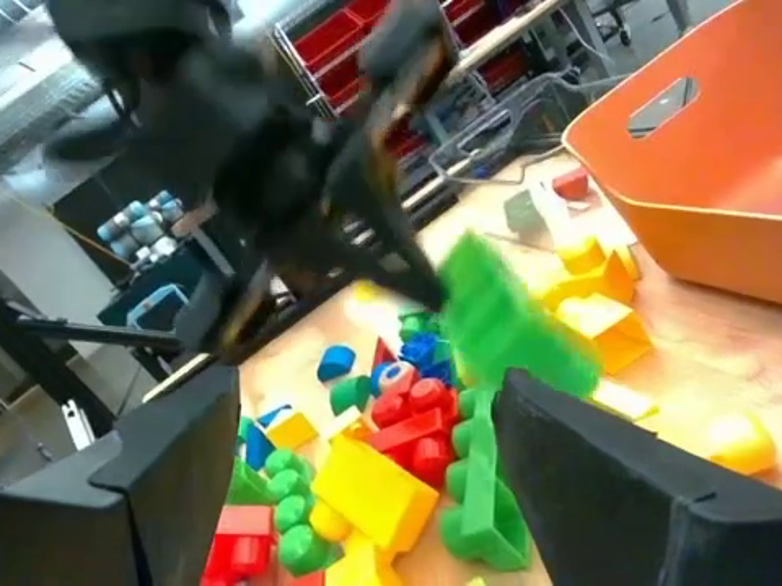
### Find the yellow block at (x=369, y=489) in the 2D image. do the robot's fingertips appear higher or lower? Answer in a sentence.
The robot's fingertips are higher in the 2D image.

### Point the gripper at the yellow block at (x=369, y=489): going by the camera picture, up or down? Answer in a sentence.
That's a move down.

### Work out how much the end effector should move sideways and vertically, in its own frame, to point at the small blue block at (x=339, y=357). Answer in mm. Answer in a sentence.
Move the gripper 6 millimetres right and 198 millimetres down.

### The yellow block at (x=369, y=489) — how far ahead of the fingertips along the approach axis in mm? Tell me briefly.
139 millimetres.

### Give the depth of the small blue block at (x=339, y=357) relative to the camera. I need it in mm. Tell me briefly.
551 millimetres from the camera.

